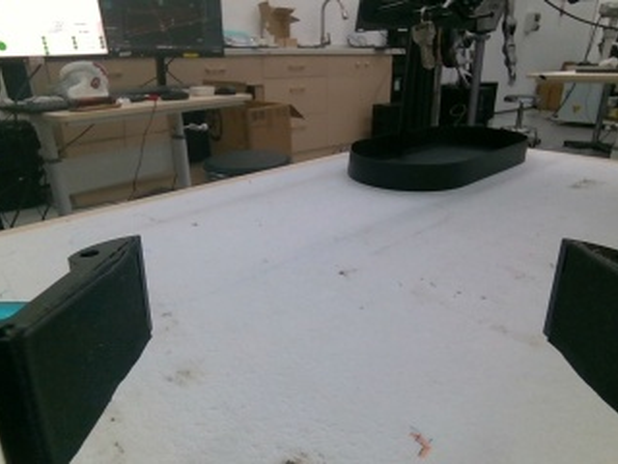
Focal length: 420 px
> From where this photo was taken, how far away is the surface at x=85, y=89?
The camera is 1.6 meters from the surface at x=85, y=89.
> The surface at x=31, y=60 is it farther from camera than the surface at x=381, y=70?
no
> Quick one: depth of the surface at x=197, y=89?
Depth: 1.7 meters.
